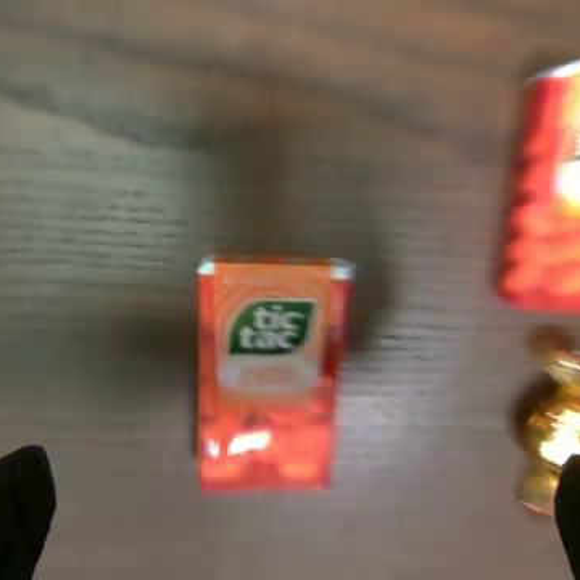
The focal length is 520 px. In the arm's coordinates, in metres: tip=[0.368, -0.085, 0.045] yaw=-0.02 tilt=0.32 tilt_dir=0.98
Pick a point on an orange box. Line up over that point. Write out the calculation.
Orange box: pixel (274, 298)
Going straight down, the gripper lands at: (268, 392)
Offset right in the image ≈ 0.000 m
Offset up in the image ≈ 0.027 m
Image right, in the arm's axes = (cos(yaw), sin(yaw)) = (cos(-0.02), sin(-0.02)) = (1.000, -0.020)
Image up, in the arm's axes = (-sin(yaw), cos(yaw)) = (0.020, 1.000)
Move = offset right · image right + offset up · image up = 0.000 · (1.000, -0.020) + 0.027 · (0.020, 1.000) = (0.001, 0.027) m
Goal = tip + move = (0.368, -0.085) + (0.001, 0.027) = (0.369, -0.058) m
Distance to move = √(0.001² + 0.027²) = 0.027 m
Already lined up (within 0.02 m)? 0.027 ≥ 0.02, so no
